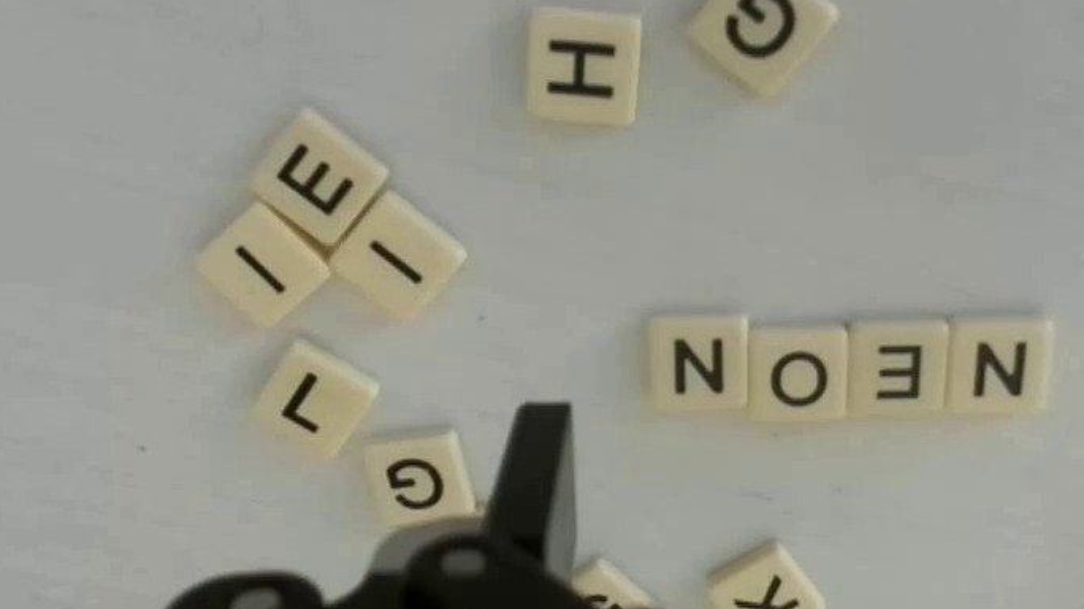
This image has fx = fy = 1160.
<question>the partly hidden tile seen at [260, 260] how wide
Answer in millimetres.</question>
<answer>18 millimeters.</answer>
